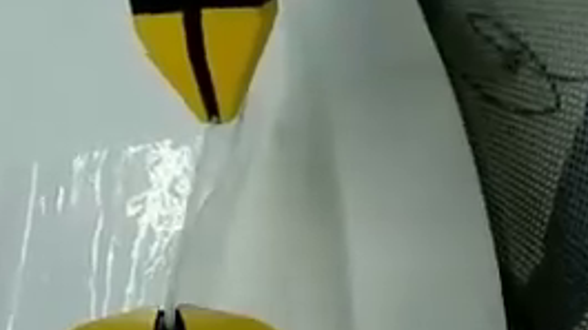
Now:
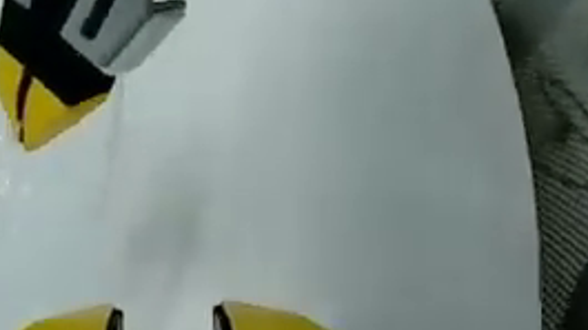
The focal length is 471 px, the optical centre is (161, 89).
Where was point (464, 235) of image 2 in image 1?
[408, 194]
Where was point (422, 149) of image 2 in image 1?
[351, 117]
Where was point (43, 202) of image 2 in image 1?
[1, 238]
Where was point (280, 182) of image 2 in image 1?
[217, 177]
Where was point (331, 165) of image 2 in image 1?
[264, 150]
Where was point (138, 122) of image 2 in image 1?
[75, 144]
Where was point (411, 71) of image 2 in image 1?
[329, 42]
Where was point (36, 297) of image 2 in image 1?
out of view
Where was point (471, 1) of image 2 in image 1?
out of view
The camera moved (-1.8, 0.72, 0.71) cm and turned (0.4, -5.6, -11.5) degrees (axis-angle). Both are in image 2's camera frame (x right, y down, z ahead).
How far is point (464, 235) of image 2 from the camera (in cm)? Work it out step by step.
In image 1: (408, 194)
Lens distortion: too large to triangulate
Depth by eye ≈ 17.7 cm
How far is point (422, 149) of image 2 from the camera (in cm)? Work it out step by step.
In image 1: (351, 117)
Lens distortion: too large to triangulate
Depth by eye ≈ 21.5 cm
